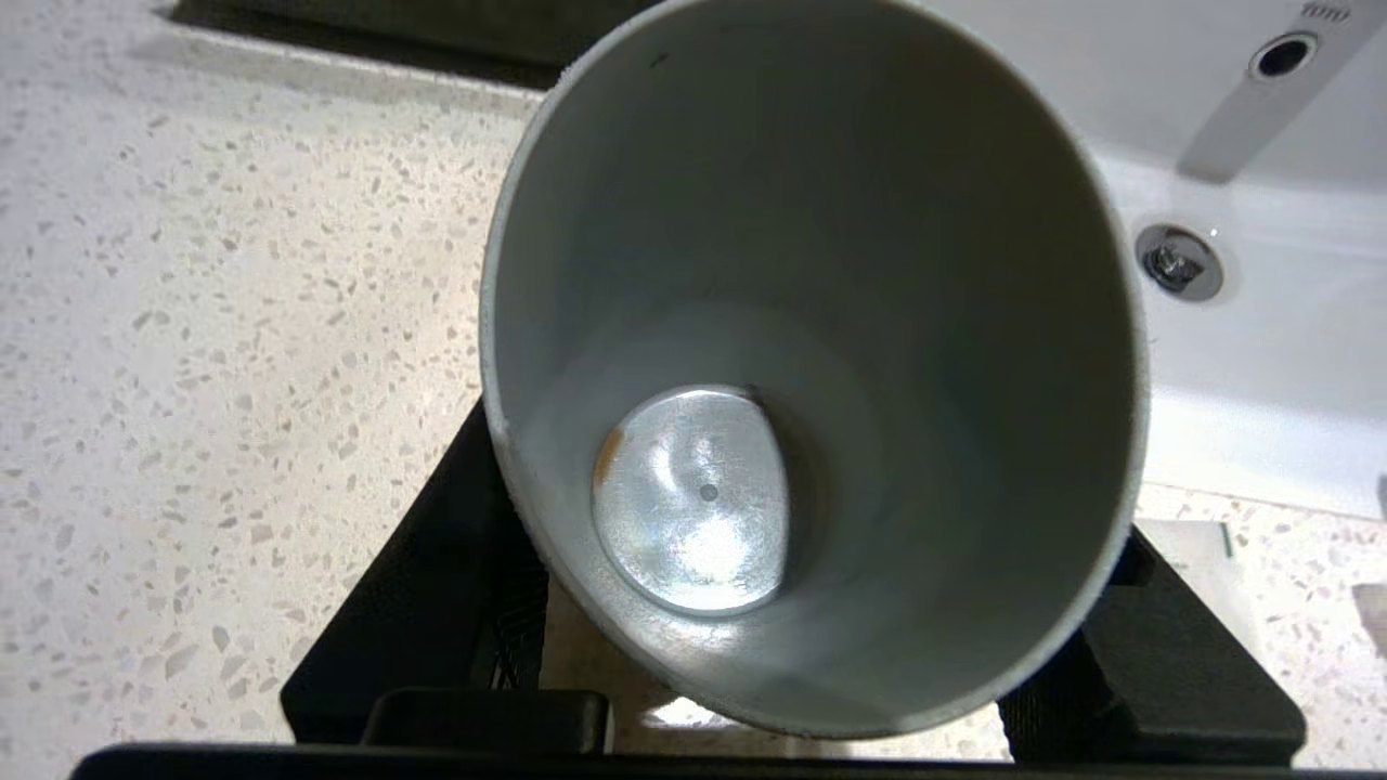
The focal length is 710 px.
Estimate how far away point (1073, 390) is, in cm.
9.0
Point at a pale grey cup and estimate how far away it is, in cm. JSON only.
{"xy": [806, 234], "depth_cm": 12.6}
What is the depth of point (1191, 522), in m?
0.196
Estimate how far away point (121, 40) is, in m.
0.229
